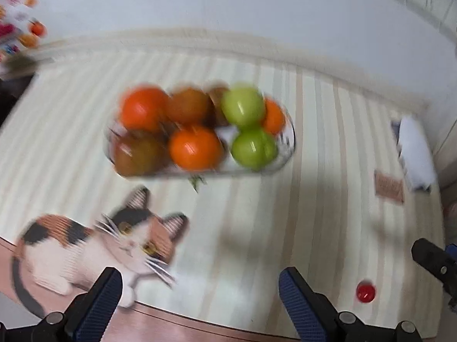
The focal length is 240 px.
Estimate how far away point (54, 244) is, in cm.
29.8
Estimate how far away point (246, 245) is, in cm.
29.0
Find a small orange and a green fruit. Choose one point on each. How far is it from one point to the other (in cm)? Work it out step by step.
Small orange: pixel (196, 148), depth ≈ 27.2 cm
Green fruit: pixel (254, 148), depth ≈ 26.8 cm
Offset across the image ≈ 6.8 cm
Depth offset = 27.2 − 26.8 = 0.4 cm
Distance = √(offset across the image² + depth offset²) = √(6.8² + 0.4²) = 6.8 cm
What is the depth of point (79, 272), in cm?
28.4
